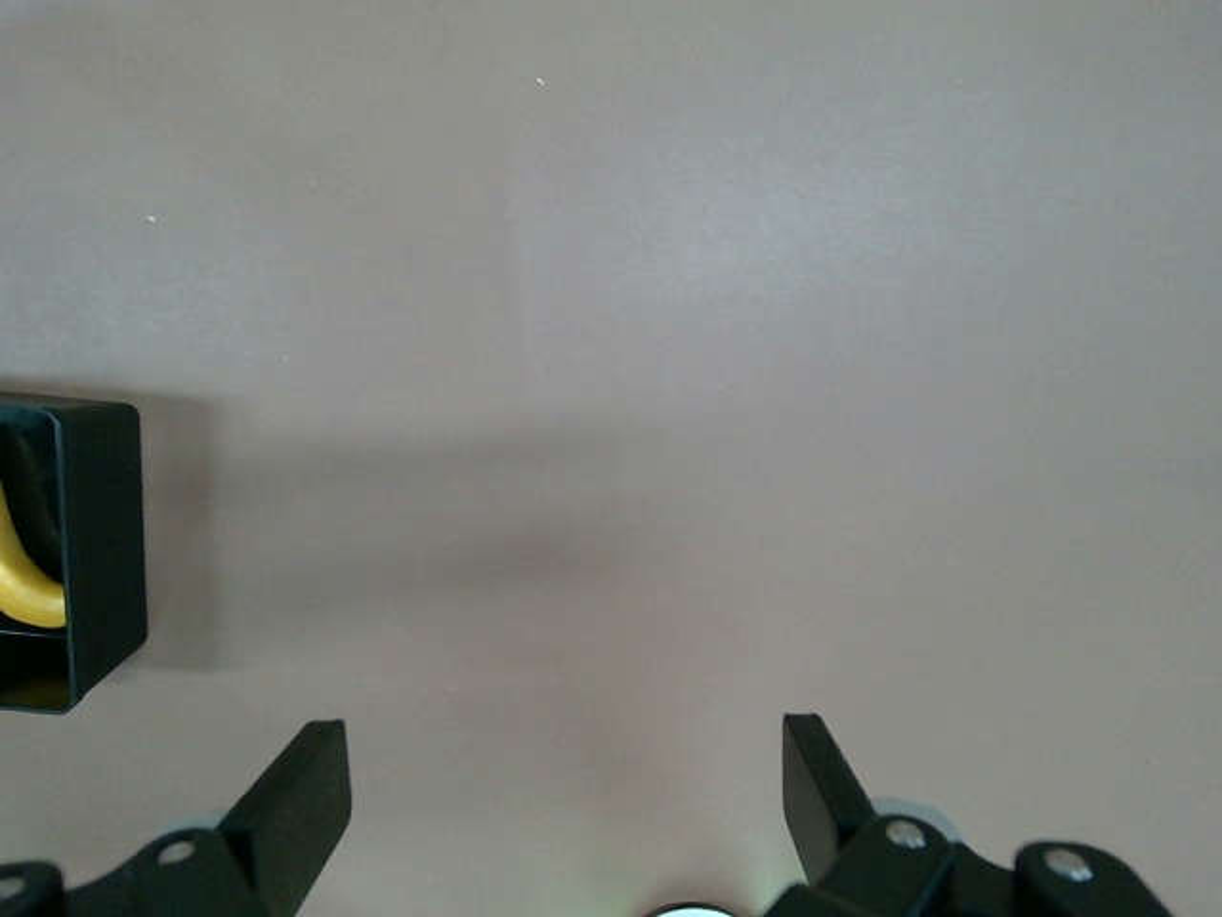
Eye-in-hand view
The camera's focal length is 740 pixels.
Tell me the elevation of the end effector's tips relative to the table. 463 mm.
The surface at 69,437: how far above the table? 100 mm.
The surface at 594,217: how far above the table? 0 mm.
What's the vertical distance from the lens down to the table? 612 mm.
